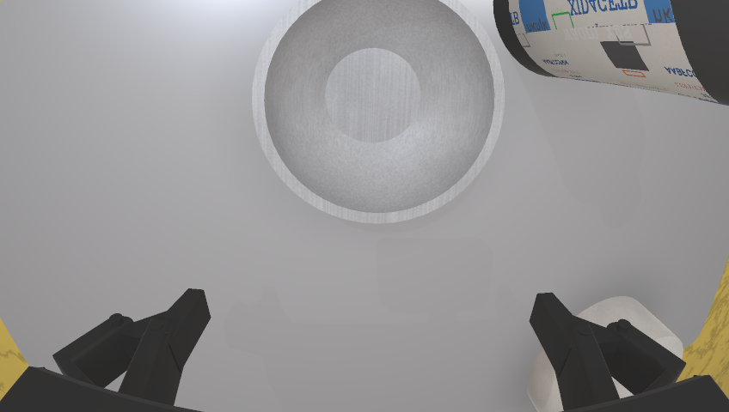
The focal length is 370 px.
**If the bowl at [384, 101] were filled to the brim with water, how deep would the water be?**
2.8 cm.

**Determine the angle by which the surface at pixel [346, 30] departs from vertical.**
48 degrees.

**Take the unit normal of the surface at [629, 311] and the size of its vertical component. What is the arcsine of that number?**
0 degrees.

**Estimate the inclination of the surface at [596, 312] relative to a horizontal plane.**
90 degrees.

